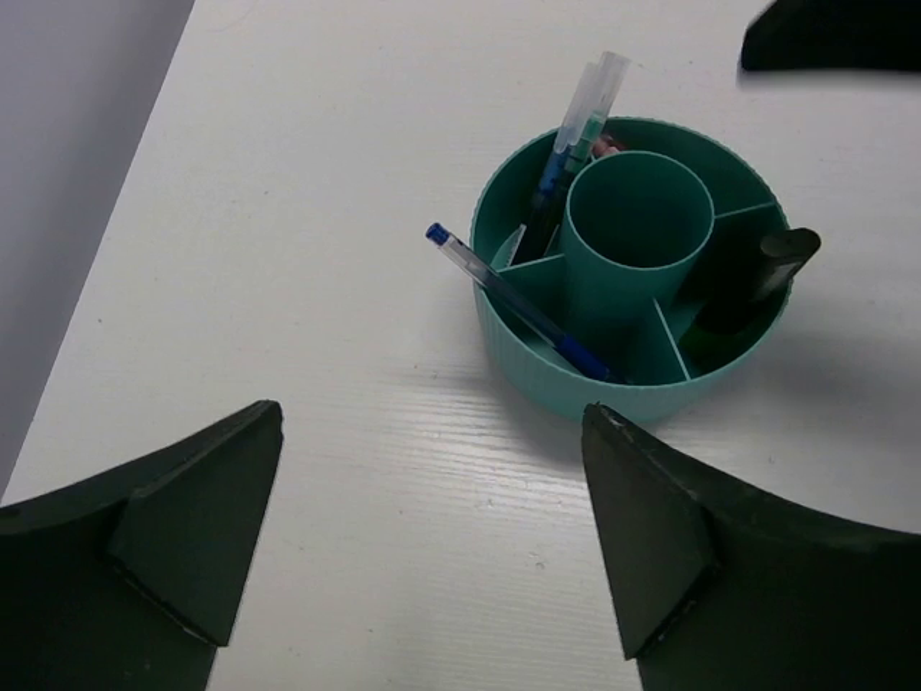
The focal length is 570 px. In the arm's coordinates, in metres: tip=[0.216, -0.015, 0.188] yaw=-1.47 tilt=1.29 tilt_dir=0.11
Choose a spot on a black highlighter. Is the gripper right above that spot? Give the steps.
Black highlighter: at (785, 251)
Where the gripper would land: (457, 508)
Gap right in the image ≈ 0.136 m
Gap up in the image ≈ 0.081 m
Image right, in the arm's axes = (cos(yaw), sin(yaw)) = (cos(-1.47), sin(-1.47)) = (0.101, -0.995)
Image up, in the arm's axes = (-sin(yaw), cos(yaw)) = (0.995, 0.101)
Move = gap right · image right + gap up · image up = 0.136 · (0.101, -0.995) + 0.081 · (0.995, 0.101) = (0.094, -0.127) m
Target = tip + move = (0.216, -0.015) + (0.094, -0.127) = (0.310, -0.142) m
Distance to move = √(0.094² + (-0.127)²) = 0.158 m
Lined up (within 0.02 m)? 0.158 ≥ 0.02, so no
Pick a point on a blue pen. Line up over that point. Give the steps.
Blue pen: at (458, 252)
Where the gripper would land: (457, 508)
Gap right in the image ≈ 0.006 m
Gap up in the image ≈ 0.096 m
Image right, in the arm's axes = (cos(yaw), sin(yaw)) = (cos(-1.47), sin(-1.47)) = (0.101, -0.995)
Image up, in the arm's axes = (-sin(yaw), cos(yaw)) = (0.995, 0.101)
Move = gap right · image right + gap up · image up = 0.006 · (0.101, -0.995) + 0.096 · (0.995, 0.101) = (0.096, 0.004) m
Target = tip + move = (0.216, -0.015) + (0.096, 0.004) = (0.312, -0.011) m
Distance to move = √(0.096² + 0.004²) = 0.096 m
Lined up before moving (within 0.02 m)? 0.096 ≥ 0.02, so no
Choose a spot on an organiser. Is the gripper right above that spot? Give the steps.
Organiser: at (659, 216)
Where the gripper would land: (457, 508)
Gap right in the image ≈ 0.103 m
Gap up in the image ≈ 0.124 m
Image right, in the arm's axes = (cos(yaw), sin(yaw)) = (cos(-1.47), sin(-1.47)) = (0.101, -0.995)
Image up, in the arm's axes = (-sin(yaw), cos(yaw)) = (0.995, 0.101)
Move = gap right · image right + gap up · image up = 0.103 · (0.101, -0.995) + 0.124 · (0.995, 0.101) = (0.134, -0.090) m
Target = tip + move = (0.216, -0.015) + (0.134, -0.090) = (0.350, -0.105) m
Distance to move = √(0.134² + (-0.090)²) = 0.161 m
Lined up (within 0.02 m)? 0.161 ≥ 0.02, so no
